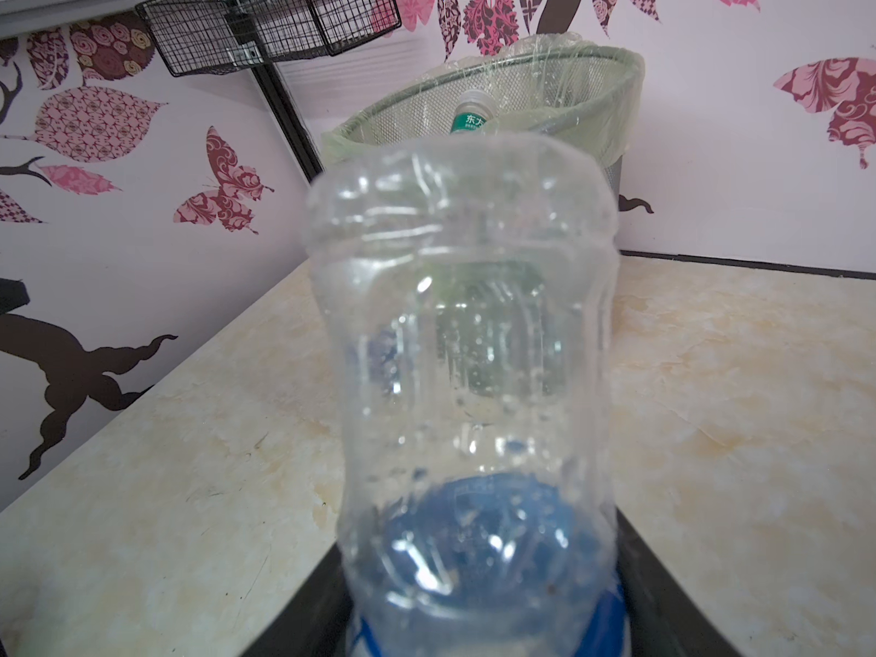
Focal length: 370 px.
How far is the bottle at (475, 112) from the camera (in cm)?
42.7
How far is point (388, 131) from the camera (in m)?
0.394
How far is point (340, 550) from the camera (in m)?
0.076
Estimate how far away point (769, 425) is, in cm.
34.8
